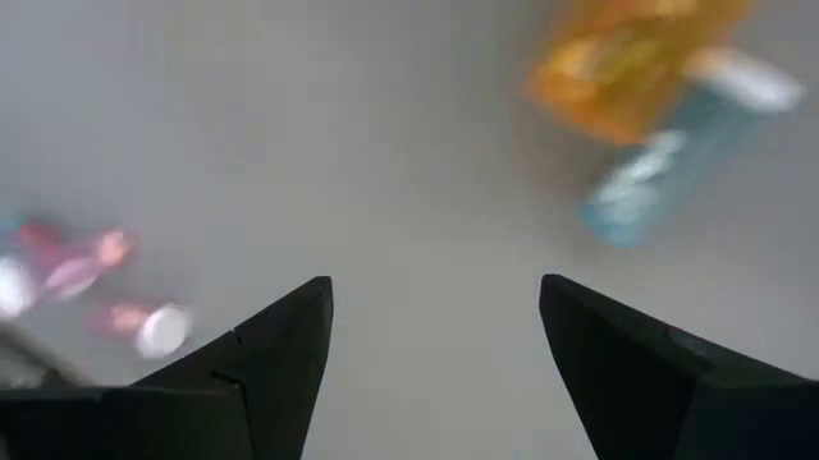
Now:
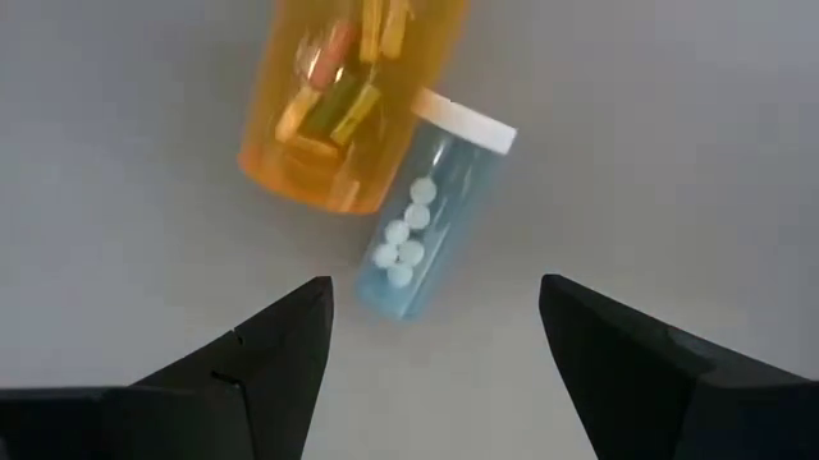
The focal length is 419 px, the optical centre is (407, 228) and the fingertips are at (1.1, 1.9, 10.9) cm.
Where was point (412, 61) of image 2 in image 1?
[699, 23]
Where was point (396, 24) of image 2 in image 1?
out of view
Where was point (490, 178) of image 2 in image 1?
[743, 138]
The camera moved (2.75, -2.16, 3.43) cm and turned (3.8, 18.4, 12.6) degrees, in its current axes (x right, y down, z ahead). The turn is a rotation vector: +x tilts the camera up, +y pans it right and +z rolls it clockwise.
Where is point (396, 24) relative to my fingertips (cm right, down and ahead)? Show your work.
In image 1: out of view, so can't triangulate
Depth: about 10.0 cm
Right of the camera = (x - centre x) * depth / focal length = (396 - 407) * 10.0 / 419 = -0.3 cm
Down from the camera = (y - centre y) * depth / focal length = (24 - 228) * 10.0 / 419 = -4.9 cm
Offset = (right, down, depth) - fingertips = (-0.3, -4.9, 10.0) - (1.1, 1.9, 10.9) = (-1.4, -6.8, -0.9) cm
If I closed now, would that point be between the fingertips? no
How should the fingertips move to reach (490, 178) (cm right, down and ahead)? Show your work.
In image 1: (743, 138)
Lens distortion: small
Without the rotation = (743, 138) rotated by (-3.8, -18.4, -12.6) degrees = (541, 133)
Disparity in x = 541 - 490 = 51 px
Pixels from centre = 541 - 407 = 134 px
Depth = (focal length * move right - pixels from centre * move ahead) / disparity = (419 * 2.75 - 134 * 3.43) / 51 = (1152.25 - 459.62) / 51 = 692.63 / 51 = 13.6 cm
Right of the camera = (x - centre x) * depth / focal length = (490 - 407) * 13.6 / 419 = 2.7 cm
Down from the camera = (y - centre y) * depth / focal length = (178 - 228) * 13.6 / 419 = -1.6 cm
Offset = (right, down, depth) - fingertips = (2.7, -1.6, 13.6) - (1.1, 1.9, 10.9) = (1.6, -3.5, 2.7) cm
If I closed now, would that point be between the fingertips? no
